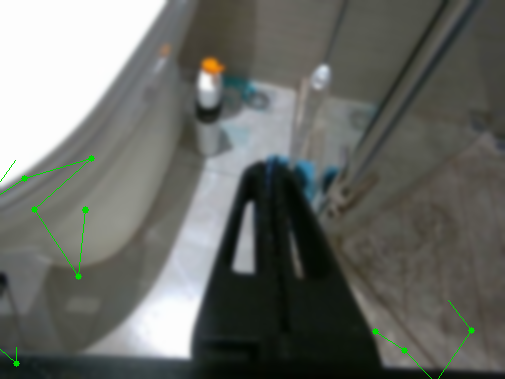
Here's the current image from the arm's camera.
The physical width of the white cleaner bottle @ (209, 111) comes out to 5.4 cm.
